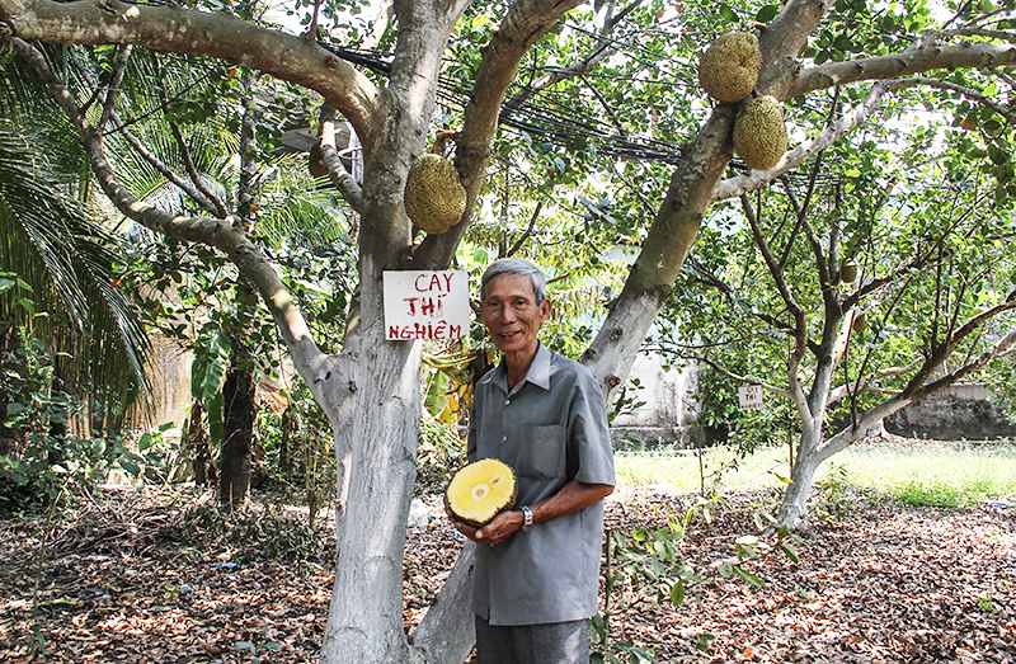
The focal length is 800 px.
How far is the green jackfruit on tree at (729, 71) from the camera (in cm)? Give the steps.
Edges: (729, 32), (729, 103)
True size: about 22.0 cm
Size in the image = 103 - 32 = 71 px
Depth = focal length * true size / size in the image = 800 * 22.0 / 71 = 247.9 cm
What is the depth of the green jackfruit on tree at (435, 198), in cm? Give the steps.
Edges: (433, 153), (433, 235)
True size: about 24.7 cm
Size in the image = 235 - 153 = 82 px
Depth = focal length * true size / size in the image = 800 * 24.7 / 82 = 241.0 cm
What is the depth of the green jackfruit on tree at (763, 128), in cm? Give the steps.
Edges: (760, 95), (760, 169)
True size: about 22.8 cm
Size in the image = 169 - 95 = 74 px
Depth = focal length * true size / size in the image = 800 * 22.8 / 74 = 246.5 cm
